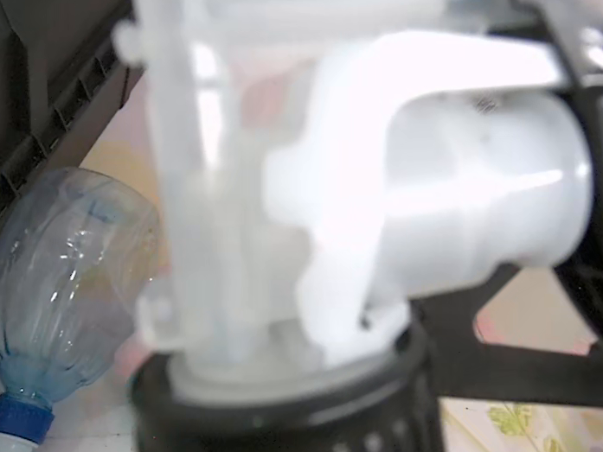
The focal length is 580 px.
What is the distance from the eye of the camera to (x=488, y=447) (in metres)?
0.437

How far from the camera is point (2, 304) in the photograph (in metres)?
0.317

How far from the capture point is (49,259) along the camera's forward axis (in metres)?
0.323

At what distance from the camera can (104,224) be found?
34.0 cm

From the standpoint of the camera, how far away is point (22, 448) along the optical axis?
12.00 inches

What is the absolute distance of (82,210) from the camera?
0.338 m
